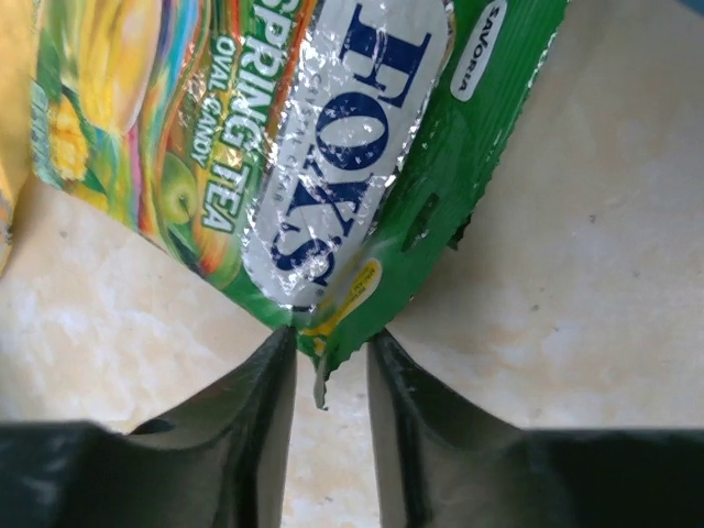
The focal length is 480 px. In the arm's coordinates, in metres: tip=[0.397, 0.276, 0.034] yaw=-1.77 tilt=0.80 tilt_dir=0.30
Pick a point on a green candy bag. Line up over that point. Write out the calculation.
Green candy bag: at (281, 131)
Spot straight below the gripper: (332, 332)
Error right in the image ≈ 0.001 m
Error up in the image ≈ 0.058 m
Image right, in the arm's axes = (cos(yaw), sin(yaw)) = (cos(-1.77), sin(-1.77)) = (-0.198, -0.980)
Image up, in the arm's axes = (-sin(yaw), cos(yaw)) = (0.980, -0.198)
Move = error right × image right + error up × image up = 0.001 × (-0.198, -0.980) + 0.058 × (0.980, -0.198) = (0.057, -0.012) m
New position = tip + move = (0.397, 0.276) + (0.057, -0.012) = (0.454, 0.264) m
Length of the move = √(0.057² + (-0.012)²) = 0.058 m
Already lined up (within 0.02 m)? 0.058 ≥ 0.02, so no
